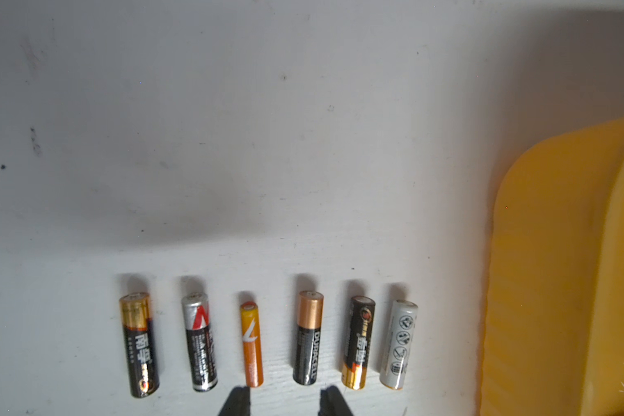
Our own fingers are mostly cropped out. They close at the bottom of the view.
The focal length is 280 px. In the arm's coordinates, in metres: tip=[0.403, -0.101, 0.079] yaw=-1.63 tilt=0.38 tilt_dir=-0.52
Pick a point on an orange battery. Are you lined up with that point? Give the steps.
Orange battery: at (251, 329)
Going straight down, the gripper lands at: (267, 320)
Gap right in the picture: about -0.010 m
Gap up in the picture: about -0.001 m
Picture right, in the arm's axes = (cos(yaw), sin(yaw)) = (cos(-1.63), sin(-1.63)) = (-0.059, -0.998)
Picture up, in the arm's axes = (-sin(yaw), cos(yaw)) = (0.998, -0.059)
Move = gap right * picture right + gap up * picture up = -0.010 * (-0.059, -0.998) + (-0.001) * (0.998, -0.059) = (0.000, 0.010) m
Target = tip + move = (0.403, -0.101) + (0.000, 0.010) = (0.403, -0.091) m
Length of the move = sqrt(0.000^2 + 0.010^2) = 0.010 m
Lined up (within 0.02 m)? 0.010 < 0.02, so yes
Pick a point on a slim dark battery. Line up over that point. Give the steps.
Slim dark battery: at (136, 303)
Going straight down, the gripper lands at: (267, 320)
Gap right in the picture: about -0.066 m
Gap up in the picture: about 0.017 m
Picture right, in the arm's axes = (cos(yaw), sin(yaw)) = (cos(-1.63), sin(-1.63)) = (-0.059, -0.998)
Picture up, in the arm's axes = (-sin(yaw), cos(yaw)) = (0.998, -0.059)
Move = gap right * picture right + gap up * picture up = -0.066 * (-0.059, -0.998) + 0.017 * (0.998, -0.059) = (0.021, 0.065) m
Target = tip + move = (0.403, -0.101) + (0.021, 0.065) = (0.424, -0.036) m
Length of the move = sqrt(0.021^2 + 0.065^2) = 0.068 m
Already lined up (within 0.02 m)? 0.068 >= 0.02, so no
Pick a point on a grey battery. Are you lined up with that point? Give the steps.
Grey battery: at (404, 310)
Going straight down, the gripper lands at: (267, 320)
Gap right in the picture: about 0.077 m
Gap up in the picture: about 0.006 m
Picture right, in the arm's axes = (cos(yaw), sin(yaw)) = (cos(-1.63), sin(-1.63)) = (-0.059, -0.998)
Picture up, in the arm's axes = (-sin(yaw), cos(yaw)) = (0.998, -0.059)
Move = gap right * picture right + gap up * picture up = 0.077 * (-0.059, -0.998) + 0.006 * (0.998, -0.059) = (0.001, -0.077) m
Target = tip + move = (0.403, -0.101) + (0.001, -0.077) = (0.404, -0.178) m
Length of the move = sqrt(0.001^2 + (-0.077)^2) = 0.077 m
Lined up (within 0.02 m)? 0.077 >= 0.02, so no
